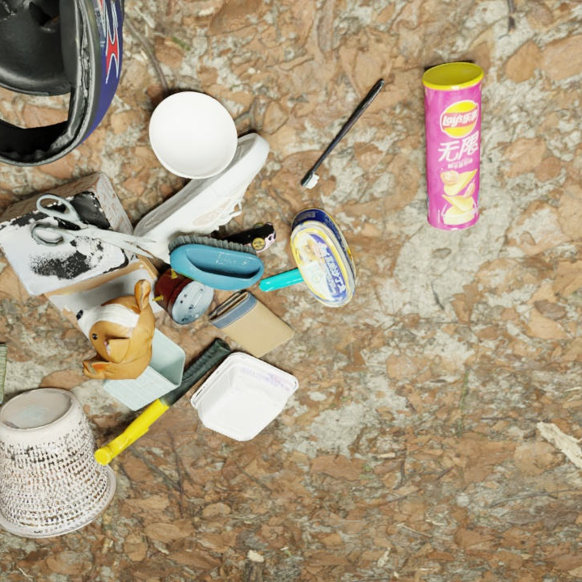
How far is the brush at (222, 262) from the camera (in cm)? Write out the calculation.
Opposite edges: (169, 253), (262, 274)
True size across the line of sight ≈ 13.3 cm
Apparent size = sqrt((262 - 169)^2 + (274 - 253)^2) = 95 px
Focal length ≈ 740 px
Depth = focal length * true size / apparent size = 740 * 13.3 / 95 = 103.6 cm
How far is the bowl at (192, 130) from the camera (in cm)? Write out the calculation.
Opposite edges: (148, 134), (237, 135)
True size across the line of sight ≈ 11.9 cm
Apparent size = sqrt((237 - 148)^2 + (135 - 134)^2) = 89 px
Depth = focal length * true size / apparent size = 740 * 11.9 / 89 = 98.9 cm
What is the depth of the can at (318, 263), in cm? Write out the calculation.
Opposite edges: (301, 211), (345, 304)
True size across the line of sight ≈ 15.1 cm
Apparent size = sqrt((345 - 301)^2 + (304 - 211)^2) = 103 px
Depth = focal length * true size / apparent size = 740 * 15.1 / 103 = 108.5 cm
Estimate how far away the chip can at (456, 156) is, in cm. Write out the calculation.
Opposite edges: (452, 61), (452, 230)
True size across the line of sight ≈ 21.9 cm
Apparent size = 230 - 61 = 169 px
Depth = focal length * true size / apparent size = 740 * 21.9 / 169 = 95.9 cm
